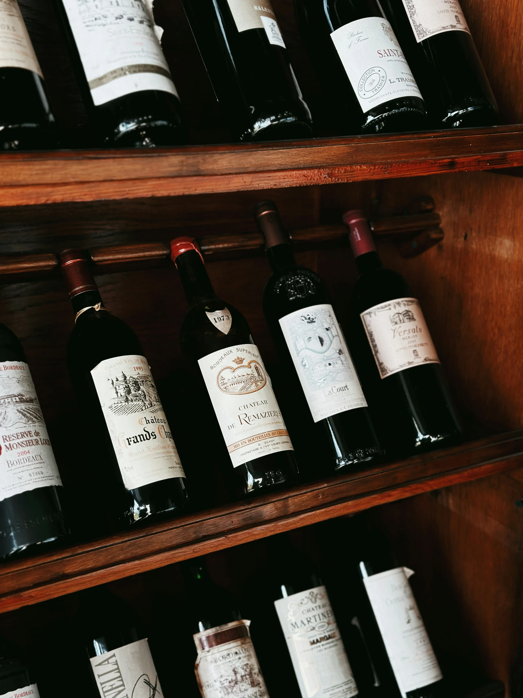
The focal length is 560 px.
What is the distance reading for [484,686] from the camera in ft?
3.33

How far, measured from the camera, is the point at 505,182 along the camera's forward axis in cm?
99

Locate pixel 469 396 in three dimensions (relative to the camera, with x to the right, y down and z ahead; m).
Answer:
(0.40, 0.09, 1.10)

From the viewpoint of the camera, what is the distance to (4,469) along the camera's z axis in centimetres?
68

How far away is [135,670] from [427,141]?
839mm

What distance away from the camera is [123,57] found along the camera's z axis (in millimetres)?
689

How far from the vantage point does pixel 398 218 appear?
1.11 metres

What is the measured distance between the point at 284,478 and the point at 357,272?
0.57 m

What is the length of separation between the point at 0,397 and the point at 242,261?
604 millimetres

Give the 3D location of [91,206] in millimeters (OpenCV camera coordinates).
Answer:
(-287, -240, 952)

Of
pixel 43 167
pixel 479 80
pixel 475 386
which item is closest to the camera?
pixel 43 167

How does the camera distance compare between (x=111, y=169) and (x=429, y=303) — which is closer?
(x=111, y=169)

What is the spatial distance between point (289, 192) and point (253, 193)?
0.14 m

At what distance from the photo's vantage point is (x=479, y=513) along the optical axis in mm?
1067

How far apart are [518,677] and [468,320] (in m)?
0.65

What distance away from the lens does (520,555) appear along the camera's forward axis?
3.27 ft

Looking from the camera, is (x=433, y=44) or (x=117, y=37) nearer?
(x=117, y=37)

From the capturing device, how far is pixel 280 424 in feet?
2.62

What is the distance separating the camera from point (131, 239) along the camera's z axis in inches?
42.3

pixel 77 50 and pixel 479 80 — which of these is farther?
pixel 479 80

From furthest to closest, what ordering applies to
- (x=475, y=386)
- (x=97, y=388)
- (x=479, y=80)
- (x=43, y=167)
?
(x=475, y=386) → (x=479, y=80) → (x=97, y=388) → (x=43, y=167)

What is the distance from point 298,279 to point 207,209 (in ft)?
0.97

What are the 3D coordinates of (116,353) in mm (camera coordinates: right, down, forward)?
(-207, 7, 806)
